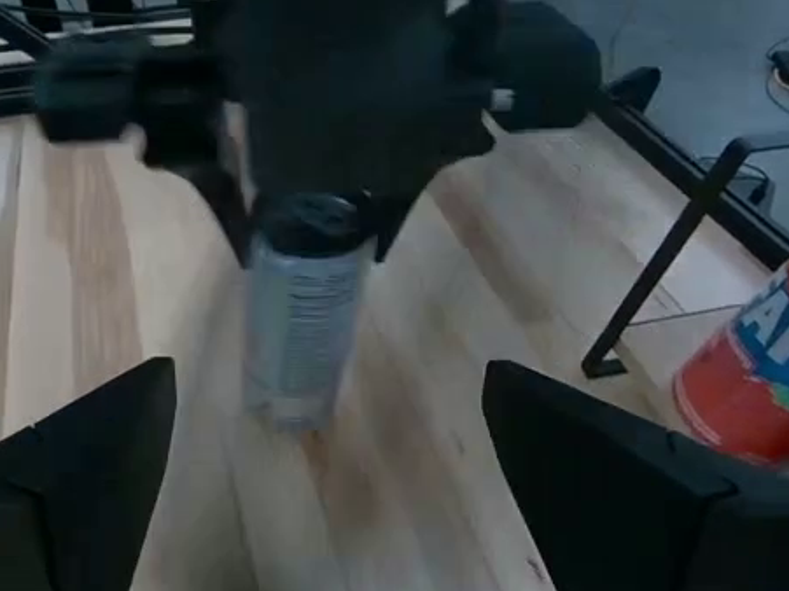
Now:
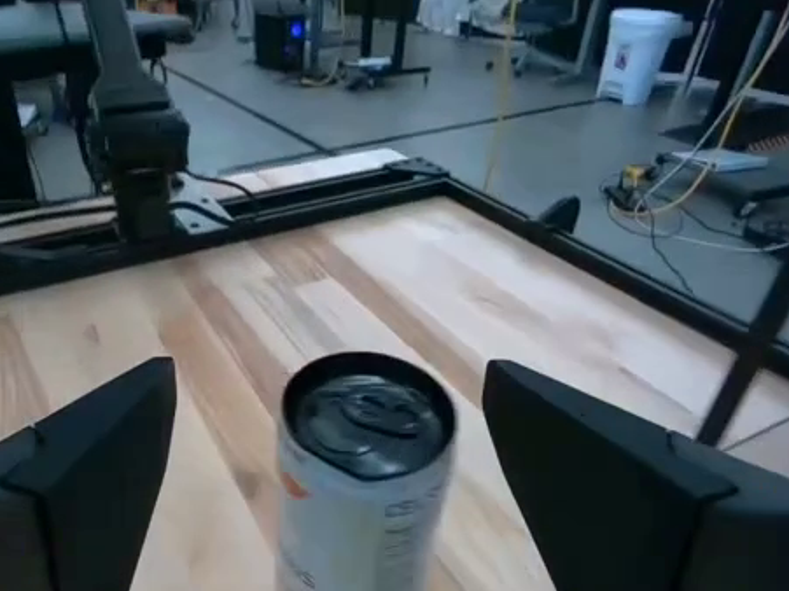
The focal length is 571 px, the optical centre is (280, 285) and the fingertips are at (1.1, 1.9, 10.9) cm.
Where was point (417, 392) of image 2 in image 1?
[353, 206]
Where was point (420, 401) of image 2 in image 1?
[351, 212]
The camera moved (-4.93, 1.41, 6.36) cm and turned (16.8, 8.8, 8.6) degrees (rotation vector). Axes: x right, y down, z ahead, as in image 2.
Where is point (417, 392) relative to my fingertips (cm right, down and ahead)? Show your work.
Match in image 1: (353, 206)
Lens distortion: small
Corrected for the turn = (353, 206) rotated by (-16.8, -8.8, -8.6) degrees = (265, 371)
Disparity in x = 265 − 417 = -152 px
Pixels from centre = 265 − 280 = -15 px
Depth = (focal length × move right − pixels from centre × move ahead) / disparity = (571 × (-4.93) − (-15) × 6.36) / (-152) = (-2815.03 − (-95.4)) / (-152) = -2719.63 / (-152) = 17.9 cm
Right of the camera = (x − centre x) × depth / focal length = (417 − 280) × 17.9 / 571 = 4.3 cm
Down from the camera = (y − centre y) × depth / focal length = (392 − 285) × 17.9 / 571 = 3.4 cm
From the fingertips = (right, down, depth) − fingertips = (4.3, 3.4, 17.9) − (1.1, 1.9, 10.9) = (3.2, 1.5, 7.0) cm
Between the fingers? no
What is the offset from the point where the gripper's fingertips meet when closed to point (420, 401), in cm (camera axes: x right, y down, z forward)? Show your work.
Match in image 1: (351, 212)
Lens distortion: small
Corrected for the turn = (351, 212) rotated by (-16.8, -8.8, -8.6) degrees = (264, 377)
Disparity in x = 264 − 420 = -156 px
Pixels from centre = 264 − 280 = -16 px
Depth = (focal length × move right − pixels from centre × move ahead) / disparity = (571 × (-4.93) − (-16) × 6.36) / (-156) = (-2815.03 − (-101.76)) / (-156) = -2713.27 / (-156) = 17.4 cm
Right of the camera = (x − centre x) × depth / focal length = (420 − 280) × 17.4 / 571 = 4.3 cm
Down from the camera = (y − centre y) × depth / focal length = (401 − 285) × 17.4 / 571 = 3.5 cm
From the fingertips = (right, down, depth) − fingertips = (4.3, 3.5, 17.4) − (1.1, 1.9, 10.9) = (3.2, 1.6, 6.5) cm
Between the fingers? no
